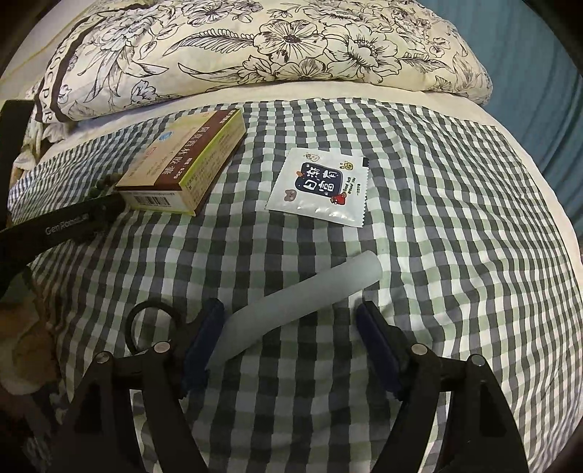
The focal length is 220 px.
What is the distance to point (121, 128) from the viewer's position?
0.234 m

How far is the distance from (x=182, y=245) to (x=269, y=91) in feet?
0.811

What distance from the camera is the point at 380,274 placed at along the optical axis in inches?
4.60

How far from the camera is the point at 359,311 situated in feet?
0.339

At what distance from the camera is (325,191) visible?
14.8cm

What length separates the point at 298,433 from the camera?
0.078m

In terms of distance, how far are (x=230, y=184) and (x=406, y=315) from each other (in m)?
0.146

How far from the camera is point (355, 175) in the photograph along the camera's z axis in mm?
155

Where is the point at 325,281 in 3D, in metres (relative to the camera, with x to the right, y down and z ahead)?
(0.017, 0.019, 0.112)

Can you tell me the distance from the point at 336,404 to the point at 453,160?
0.758 feet

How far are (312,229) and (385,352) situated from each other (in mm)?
85

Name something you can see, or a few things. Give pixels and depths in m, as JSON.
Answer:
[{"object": "pale tube", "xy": [302, 309], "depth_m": 0.108}, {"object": "white sachet", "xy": [320, 186], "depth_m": 0.150}]

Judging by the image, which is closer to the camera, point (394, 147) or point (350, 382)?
point (350, 382)

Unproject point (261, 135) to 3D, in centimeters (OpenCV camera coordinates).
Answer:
(-2.8, -10.2, 19.2)

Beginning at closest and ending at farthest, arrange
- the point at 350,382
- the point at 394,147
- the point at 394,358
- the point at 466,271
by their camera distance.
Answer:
the point at 394,358 < the point at 350,382 < the point at 466,271 < the point at 394,147

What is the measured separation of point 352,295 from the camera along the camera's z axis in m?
0.117

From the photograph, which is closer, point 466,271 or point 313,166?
point 466,271

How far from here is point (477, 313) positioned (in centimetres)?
10.3
